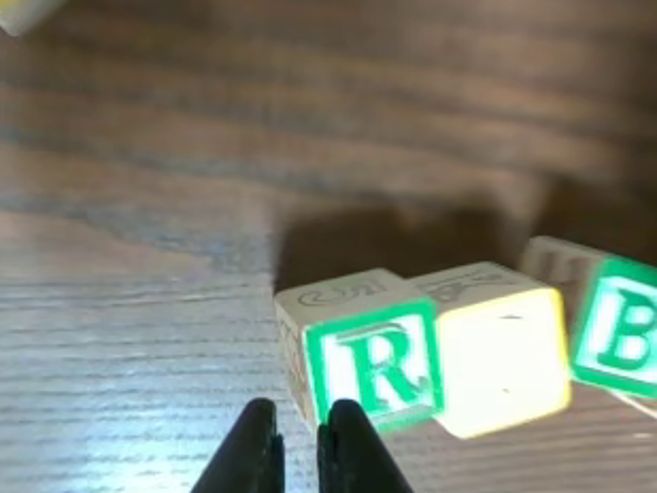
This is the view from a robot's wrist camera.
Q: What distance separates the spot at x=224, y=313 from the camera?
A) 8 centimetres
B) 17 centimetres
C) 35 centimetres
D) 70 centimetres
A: B)
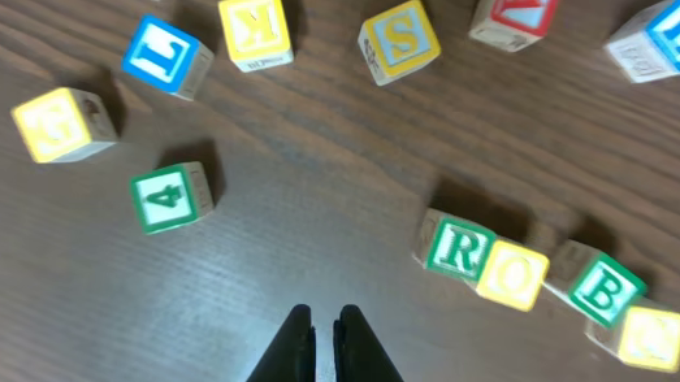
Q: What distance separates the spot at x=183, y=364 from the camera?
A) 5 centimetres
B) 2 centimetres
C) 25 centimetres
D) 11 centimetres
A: C)
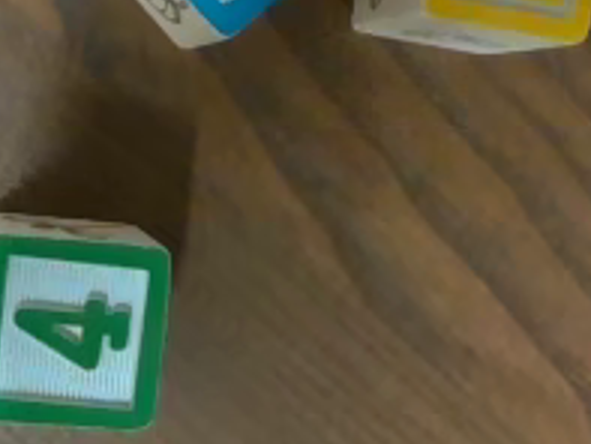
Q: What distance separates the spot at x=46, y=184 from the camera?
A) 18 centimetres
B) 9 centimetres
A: A)
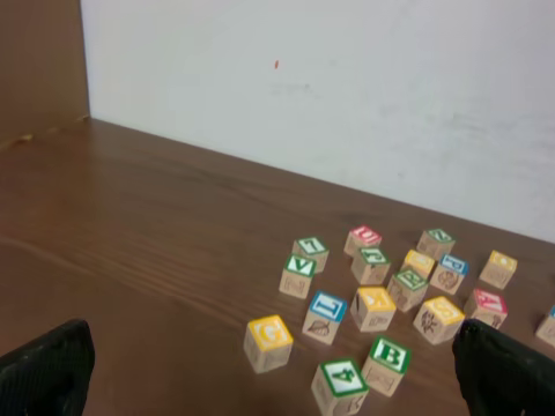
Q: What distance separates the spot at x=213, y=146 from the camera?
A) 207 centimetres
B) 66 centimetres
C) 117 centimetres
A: B)
